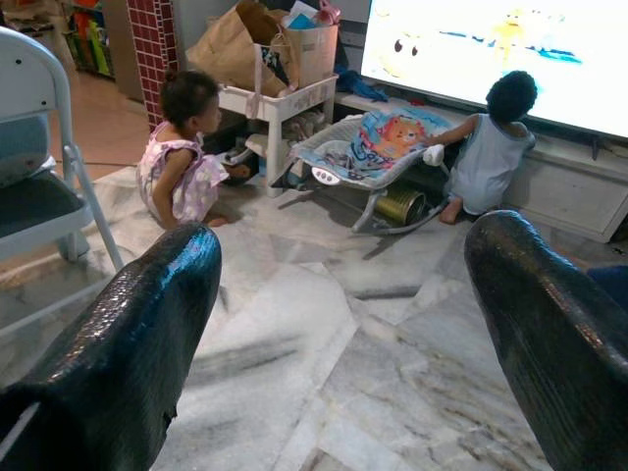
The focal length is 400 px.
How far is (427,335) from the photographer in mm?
1085

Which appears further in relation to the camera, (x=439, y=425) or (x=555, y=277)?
(x=439, y=425)

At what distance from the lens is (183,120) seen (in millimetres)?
1206

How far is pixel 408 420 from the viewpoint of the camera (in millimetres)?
894

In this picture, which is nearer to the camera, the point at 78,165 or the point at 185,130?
the point at 78,165

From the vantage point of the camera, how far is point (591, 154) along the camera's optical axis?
56.43 inches

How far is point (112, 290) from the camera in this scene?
2.71 inches

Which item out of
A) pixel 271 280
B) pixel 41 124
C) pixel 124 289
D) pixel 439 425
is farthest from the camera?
pixel 271 280

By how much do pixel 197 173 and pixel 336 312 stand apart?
616mm

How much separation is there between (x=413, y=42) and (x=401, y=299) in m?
1.090

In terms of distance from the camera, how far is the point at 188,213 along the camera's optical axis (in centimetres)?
131.3

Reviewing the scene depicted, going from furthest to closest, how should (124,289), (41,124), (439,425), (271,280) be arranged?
(271,280)
(439,425)
(41,124)
(124,289)

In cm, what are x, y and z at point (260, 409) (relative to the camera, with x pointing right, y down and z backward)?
(-12.1, 39.6, -89.4)

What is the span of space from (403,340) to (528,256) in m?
1.040

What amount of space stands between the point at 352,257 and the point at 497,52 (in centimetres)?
96.4

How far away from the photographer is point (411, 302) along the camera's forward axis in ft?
3.856

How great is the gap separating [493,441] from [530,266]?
3.186 feet

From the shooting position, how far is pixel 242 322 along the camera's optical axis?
1.082 m

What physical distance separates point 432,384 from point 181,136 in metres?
1.009

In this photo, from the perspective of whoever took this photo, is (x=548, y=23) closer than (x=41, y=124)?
No

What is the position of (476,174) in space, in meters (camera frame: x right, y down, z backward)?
(0.584, -0.210, -1.446)

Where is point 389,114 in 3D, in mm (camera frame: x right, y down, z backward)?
(298, -473, -1609)

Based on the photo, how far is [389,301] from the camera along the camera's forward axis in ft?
3.850
